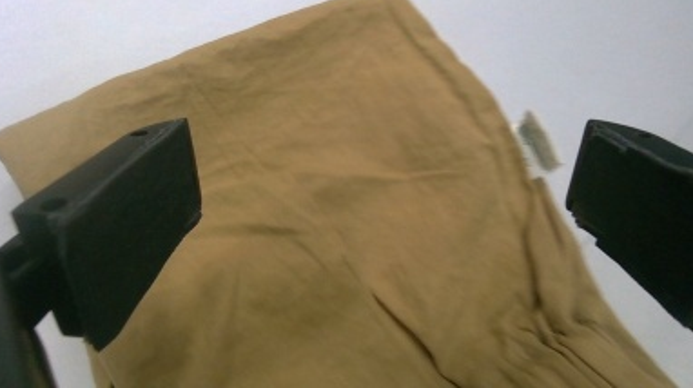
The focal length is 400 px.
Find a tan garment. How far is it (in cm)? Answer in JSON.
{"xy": [334, 225], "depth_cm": 14.1}
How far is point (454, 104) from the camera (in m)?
0.168
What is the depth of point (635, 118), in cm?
21.8
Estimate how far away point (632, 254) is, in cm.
7.3
